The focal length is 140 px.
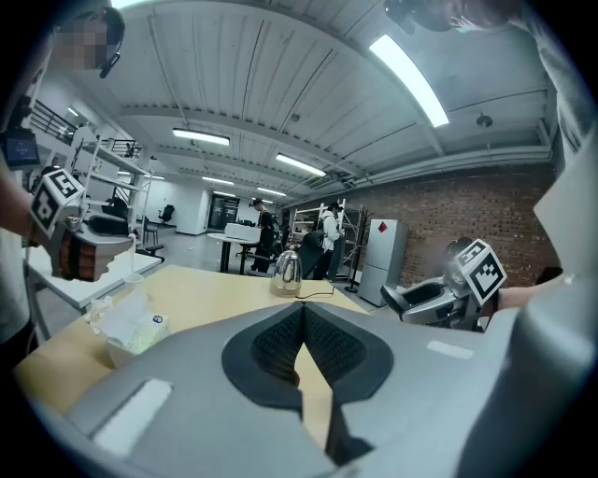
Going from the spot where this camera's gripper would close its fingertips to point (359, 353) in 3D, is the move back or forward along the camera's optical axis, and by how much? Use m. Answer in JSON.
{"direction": "back", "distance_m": 0.054}

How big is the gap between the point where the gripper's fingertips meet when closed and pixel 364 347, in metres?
0.06

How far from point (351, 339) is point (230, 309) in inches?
20.18

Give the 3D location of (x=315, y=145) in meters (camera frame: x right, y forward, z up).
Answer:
(0.316, 2.576, 1.807)

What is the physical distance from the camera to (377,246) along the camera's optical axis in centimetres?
229.1

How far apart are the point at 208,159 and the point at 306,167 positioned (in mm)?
2743

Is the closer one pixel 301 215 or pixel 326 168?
pixel 326 168

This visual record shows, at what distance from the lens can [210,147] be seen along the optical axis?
9.351 feet

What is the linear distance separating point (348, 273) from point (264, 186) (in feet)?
13.02

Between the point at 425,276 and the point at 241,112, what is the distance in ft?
13.73

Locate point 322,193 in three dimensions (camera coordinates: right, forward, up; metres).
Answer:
(0.788, 4.686, 1.383)

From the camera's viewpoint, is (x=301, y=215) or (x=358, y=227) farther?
(x=301, y=215)

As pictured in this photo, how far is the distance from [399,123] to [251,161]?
3.58m

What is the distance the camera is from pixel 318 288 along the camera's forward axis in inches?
31.63

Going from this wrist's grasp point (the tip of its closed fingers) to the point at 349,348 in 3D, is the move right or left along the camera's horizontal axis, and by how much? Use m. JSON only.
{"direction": "right", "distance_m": 0.019}

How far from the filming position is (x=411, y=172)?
2.10 metres

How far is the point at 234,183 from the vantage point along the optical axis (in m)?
4.49

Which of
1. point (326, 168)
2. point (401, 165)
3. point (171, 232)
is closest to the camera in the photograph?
point (401, 165)

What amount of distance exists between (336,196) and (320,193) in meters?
0.74

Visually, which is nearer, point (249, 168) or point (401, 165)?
point (401, 165)

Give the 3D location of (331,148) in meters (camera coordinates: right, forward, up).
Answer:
(0.643, 2.595, 1.746)

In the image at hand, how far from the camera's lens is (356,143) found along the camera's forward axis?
224.8cm

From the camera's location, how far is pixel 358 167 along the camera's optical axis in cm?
307.8

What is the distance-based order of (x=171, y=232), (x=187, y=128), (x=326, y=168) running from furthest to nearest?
(x=171, y=232) > (x=326, y=168) > (x=187, y=128)

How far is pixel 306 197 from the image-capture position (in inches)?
199.01

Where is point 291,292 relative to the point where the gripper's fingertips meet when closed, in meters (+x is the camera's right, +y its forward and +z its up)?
(-0.045, 0.523, -0.224)

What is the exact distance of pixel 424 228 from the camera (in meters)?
2.08
